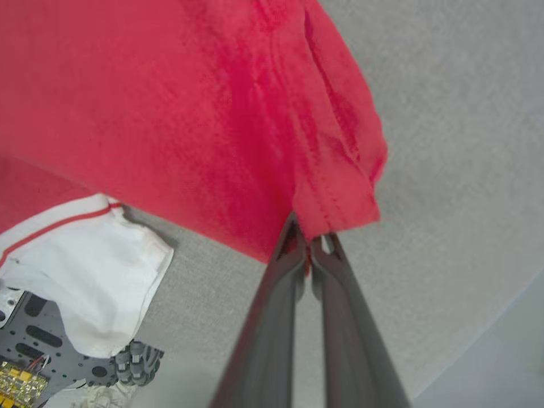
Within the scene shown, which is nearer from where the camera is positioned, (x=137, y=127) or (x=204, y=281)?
(x=137, y=127)

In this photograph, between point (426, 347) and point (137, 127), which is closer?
point (137, 127)

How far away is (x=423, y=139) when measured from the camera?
7.83 inches

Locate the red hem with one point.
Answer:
(333, 187)

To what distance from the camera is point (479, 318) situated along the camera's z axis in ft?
0.899

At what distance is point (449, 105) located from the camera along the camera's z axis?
193mm

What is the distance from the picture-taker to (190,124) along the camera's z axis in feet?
0.606

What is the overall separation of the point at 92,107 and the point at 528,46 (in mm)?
316

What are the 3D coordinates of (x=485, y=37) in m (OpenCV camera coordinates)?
(0.156, -0.123, 0.182)

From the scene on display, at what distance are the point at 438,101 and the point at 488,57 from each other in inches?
2.01

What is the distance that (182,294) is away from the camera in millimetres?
235

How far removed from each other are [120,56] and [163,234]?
0.388 feet

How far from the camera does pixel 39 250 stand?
20.6cm

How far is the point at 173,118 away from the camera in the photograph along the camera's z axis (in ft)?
0.603

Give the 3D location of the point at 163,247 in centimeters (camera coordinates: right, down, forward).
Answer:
(-7.6, 3.1, 20.7)

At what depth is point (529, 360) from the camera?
84.3 cm

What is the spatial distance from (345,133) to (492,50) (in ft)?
0.456
